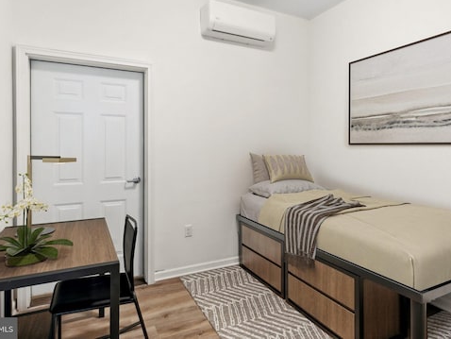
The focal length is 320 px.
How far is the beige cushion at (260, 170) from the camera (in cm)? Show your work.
Endpoints: (253, 152), (256, 183)
Real size: about 31.6 cm
Size in the image = sqrt((256 - 253)^2 + (183 - 152)^2) = 31 px
Depth = focal length * real size / size in the image = 320 * 31.6 / 31 = 326.2 cm
